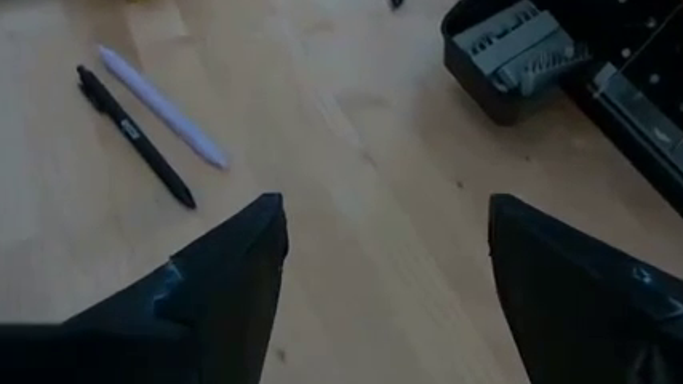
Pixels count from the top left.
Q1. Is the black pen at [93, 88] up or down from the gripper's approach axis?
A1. Down.

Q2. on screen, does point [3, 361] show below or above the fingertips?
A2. Below.

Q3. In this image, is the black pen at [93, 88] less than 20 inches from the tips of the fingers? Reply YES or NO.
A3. YES.

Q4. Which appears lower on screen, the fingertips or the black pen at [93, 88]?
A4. The fingertips.

